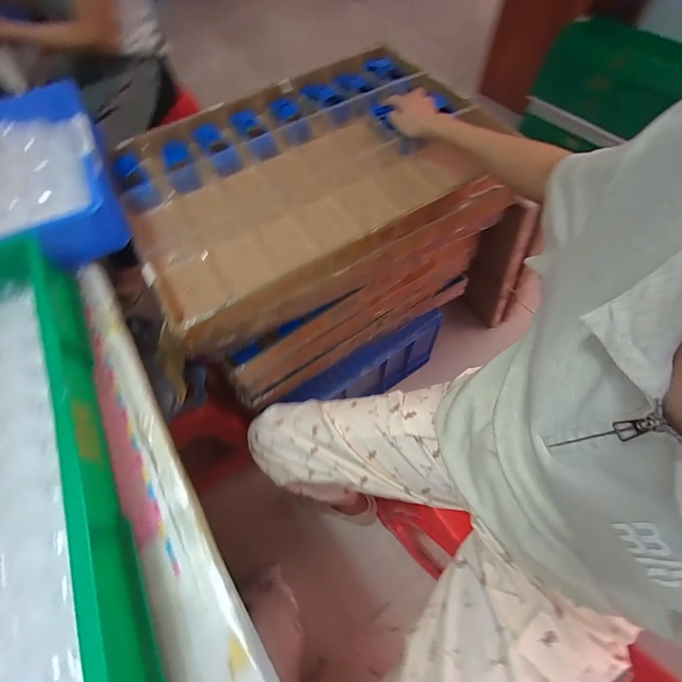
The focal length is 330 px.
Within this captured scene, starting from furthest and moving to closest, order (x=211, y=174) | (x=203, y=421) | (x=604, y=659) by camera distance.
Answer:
(x=203, y=421)
(x=211, y=174)
(x=604, y=659)

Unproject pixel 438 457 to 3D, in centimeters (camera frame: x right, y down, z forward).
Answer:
(15.6, 18.6, 52.9)

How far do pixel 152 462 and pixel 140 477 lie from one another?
1.8 centimetres

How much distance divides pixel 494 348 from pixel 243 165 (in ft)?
3.304

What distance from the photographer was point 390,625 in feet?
2.812

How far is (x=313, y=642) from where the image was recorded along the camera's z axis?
83.7cm

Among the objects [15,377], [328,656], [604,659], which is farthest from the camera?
[328,656]

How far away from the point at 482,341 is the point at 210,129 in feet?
3.438

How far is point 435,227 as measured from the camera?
1.855 ft

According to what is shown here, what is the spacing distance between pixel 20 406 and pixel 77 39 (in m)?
1.114

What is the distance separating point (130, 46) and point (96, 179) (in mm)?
795

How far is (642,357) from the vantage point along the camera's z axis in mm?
191

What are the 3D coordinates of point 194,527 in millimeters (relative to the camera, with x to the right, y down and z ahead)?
(-149, 189, 336)

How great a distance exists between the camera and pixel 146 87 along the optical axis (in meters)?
1.079

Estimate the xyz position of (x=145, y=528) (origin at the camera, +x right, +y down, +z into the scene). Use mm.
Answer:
(-196, 187, 331)

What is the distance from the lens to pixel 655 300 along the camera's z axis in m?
0.191

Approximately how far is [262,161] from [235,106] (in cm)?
17.3

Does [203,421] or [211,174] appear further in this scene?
[203,421]

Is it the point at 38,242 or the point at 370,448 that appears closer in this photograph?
the point at 38,242

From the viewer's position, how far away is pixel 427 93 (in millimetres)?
619

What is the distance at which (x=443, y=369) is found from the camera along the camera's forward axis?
3.959 feet

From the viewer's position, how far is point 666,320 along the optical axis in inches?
7.14

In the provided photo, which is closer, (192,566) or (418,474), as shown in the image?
(192,566)
